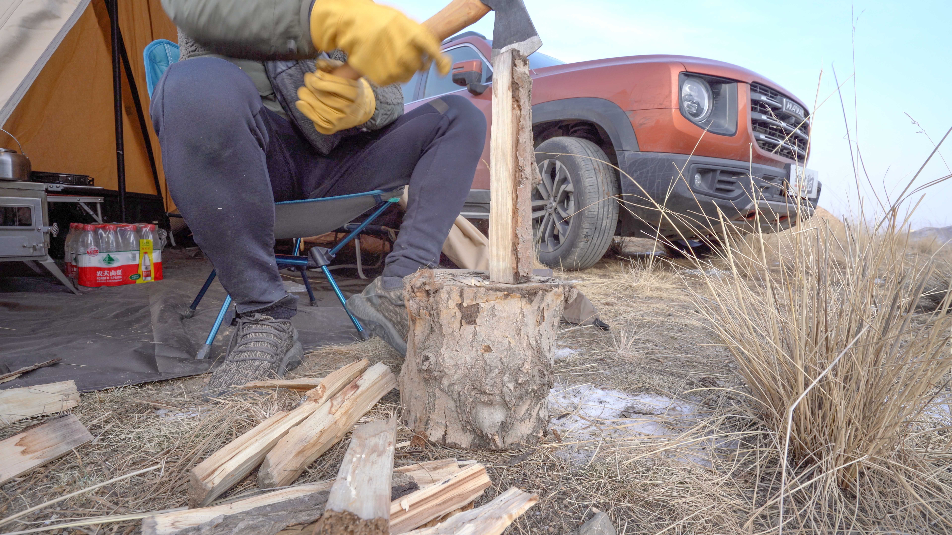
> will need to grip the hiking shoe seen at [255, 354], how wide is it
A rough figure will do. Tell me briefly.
roughly 0.13 meters
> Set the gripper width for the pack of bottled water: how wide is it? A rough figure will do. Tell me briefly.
roughly 0.23 meters
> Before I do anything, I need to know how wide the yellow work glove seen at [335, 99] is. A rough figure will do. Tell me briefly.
Just about 0.14 meters.
